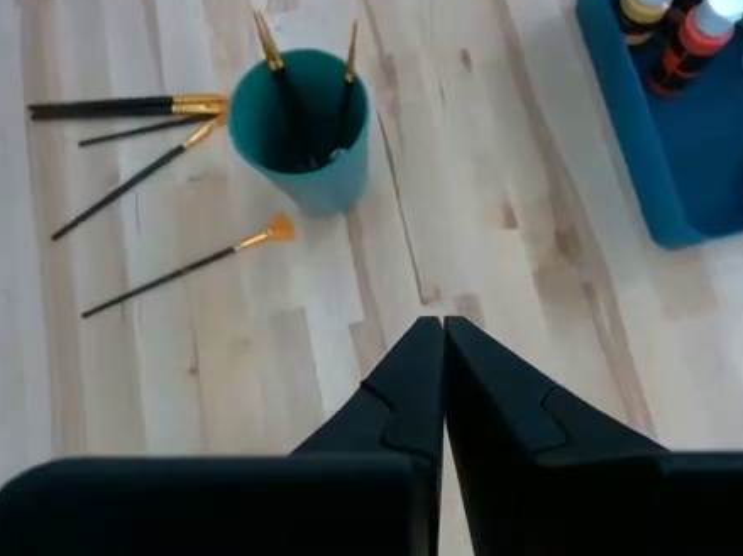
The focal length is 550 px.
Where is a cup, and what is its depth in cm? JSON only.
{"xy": [288, 151], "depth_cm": 40.9}
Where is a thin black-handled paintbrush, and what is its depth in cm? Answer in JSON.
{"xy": [212, 122], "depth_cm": 46.3}
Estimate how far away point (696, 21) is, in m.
0.379
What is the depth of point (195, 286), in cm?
43.2
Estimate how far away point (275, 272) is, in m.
0.432
